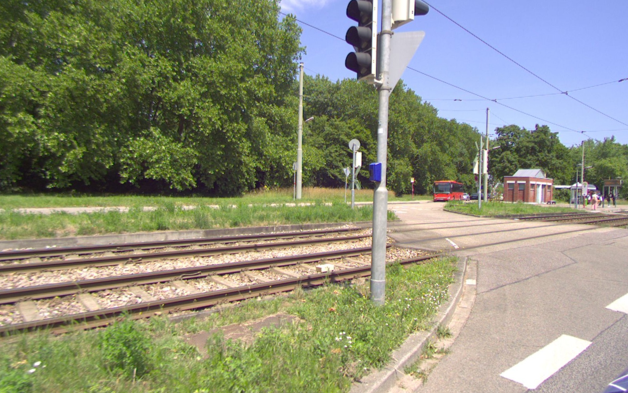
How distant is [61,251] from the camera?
25.4 ft

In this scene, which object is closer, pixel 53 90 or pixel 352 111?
pixel 53 90

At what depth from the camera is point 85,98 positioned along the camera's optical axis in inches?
950

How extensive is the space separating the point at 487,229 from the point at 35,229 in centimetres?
1357

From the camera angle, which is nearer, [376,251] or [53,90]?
[376,251]

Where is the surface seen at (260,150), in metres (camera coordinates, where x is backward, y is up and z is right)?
(-36.58, 4.09, -4.97)

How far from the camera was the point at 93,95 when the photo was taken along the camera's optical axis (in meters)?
25.8

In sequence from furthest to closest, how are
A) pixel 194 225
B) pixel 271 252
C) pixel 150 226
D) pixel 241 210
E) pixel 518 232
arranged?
1. pixel 241 210
2. pixel 518 232
3. pixel 194 225
4. pixel 150 226
5. pixel 271 252

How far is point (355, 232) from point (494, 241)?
424 cm

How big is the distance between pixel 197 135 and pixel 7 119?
12.3 m

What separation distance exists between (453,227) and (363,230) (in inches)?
153

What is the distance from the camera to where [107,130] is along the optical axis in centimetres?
2746

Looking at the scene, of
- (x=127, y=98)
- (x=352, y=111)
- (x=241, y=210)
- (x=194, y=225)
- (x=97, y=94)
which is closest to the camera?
(x=194, y=225)

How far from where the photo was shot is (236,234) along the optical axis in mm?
11235

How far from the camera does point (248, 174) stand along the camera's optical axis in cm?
3650

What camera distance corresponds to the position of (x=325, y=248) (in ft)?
32.2

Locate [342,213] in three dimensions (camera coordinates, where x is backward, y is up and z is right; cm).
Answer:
(-1498, -62, 109)

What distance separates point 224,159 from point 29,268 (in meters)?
28.7

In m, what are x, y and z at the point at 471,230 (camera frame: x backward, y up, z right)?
(-13.92, -1.12, 5.48)

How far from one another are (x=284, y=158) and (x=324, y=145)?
65.7ft

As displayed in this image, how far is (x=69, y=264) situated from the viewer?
6.53 meters

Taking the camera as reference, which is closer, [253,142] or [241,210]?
[241,210]

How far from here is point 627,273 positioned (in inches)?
289
